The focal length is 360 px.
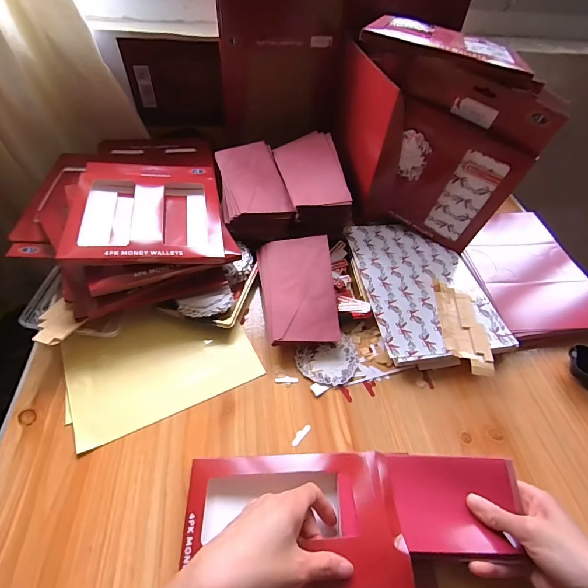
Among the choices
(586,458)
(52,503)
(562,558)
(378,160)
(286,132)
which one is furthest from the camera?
(286,132)

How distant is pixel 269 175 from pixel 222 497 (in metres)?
0.48

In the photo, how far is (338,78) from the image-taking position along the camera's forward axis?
0.66 metres

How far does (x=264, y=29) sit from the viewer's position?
594 mm

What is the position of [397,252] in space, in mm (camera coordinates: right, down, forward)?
(170, -68, 590)

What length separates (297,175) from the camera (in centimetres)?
60.8

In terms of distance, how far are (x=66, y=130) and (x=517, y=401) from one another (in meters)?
0.87

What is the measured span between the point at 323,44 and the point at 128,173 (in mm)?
396

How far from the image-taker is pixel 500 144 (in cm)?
46.5

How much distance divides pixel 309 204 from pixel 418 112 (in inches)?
7.86

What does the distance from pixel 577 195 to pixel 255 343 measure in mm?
1453

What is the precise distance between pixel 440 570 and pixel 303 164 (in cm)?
57.5

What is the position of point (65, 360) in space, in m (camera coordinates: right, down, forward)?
(-0.289, 0.084, 0.453)

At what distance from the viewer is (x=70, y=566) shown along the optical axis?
327 millimetres

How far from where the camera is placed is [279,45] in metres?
0.61

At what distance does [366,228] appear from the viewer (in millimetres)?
625

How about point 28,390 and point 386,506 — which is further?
point 28,390

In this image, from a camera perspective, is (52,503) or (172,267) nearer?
(52,503)

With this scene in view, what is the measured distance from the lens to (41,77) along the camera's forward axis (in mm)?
618

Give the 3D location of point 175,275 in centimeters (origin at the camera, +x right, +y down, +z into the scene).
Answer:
(-15.7, -2.5, 47.7)

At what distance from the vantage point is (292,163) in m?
0.63

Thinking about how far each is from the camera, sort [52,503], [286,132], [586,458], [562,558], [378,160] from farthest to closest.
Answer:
1. [286,132]
2. [378,160]
3. [586,458]
4. [52,503]
5. [562,558]

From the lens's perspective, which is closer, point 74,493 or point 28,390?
point 74,493
